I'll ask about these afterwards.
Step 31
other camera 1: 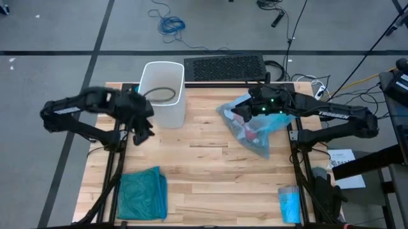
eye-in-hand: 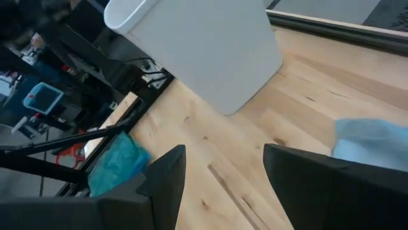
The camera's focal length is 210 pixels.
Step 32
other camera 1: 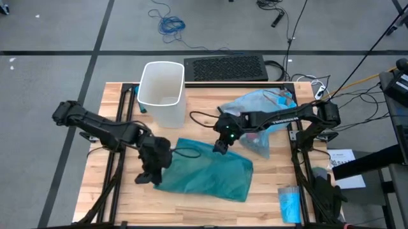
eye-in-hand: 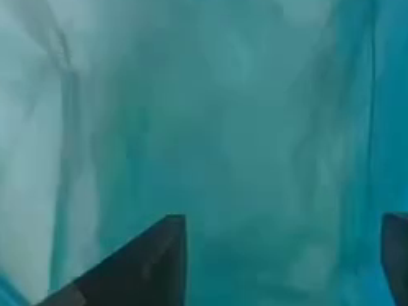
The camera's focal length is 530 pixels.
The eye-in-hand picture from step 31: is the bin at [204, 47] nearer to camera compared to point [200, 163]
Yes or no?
Yes
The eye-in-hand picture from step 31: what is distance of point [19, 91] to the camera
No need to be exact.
Close to 200 centimetres.
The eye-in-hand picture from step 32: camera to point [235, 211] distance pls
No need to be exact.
Roughly 24 centimetres from the viewpoint.
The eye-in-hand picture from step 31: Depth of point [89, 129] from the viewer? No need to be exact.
Estimated at 260 centimetres.
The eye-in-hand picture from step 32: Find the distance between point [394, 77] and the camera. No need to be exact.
The depth is 20 centimetres.
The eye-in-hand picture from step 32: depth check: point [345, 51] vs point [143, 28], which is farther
Point [143, 28] sits farther back.
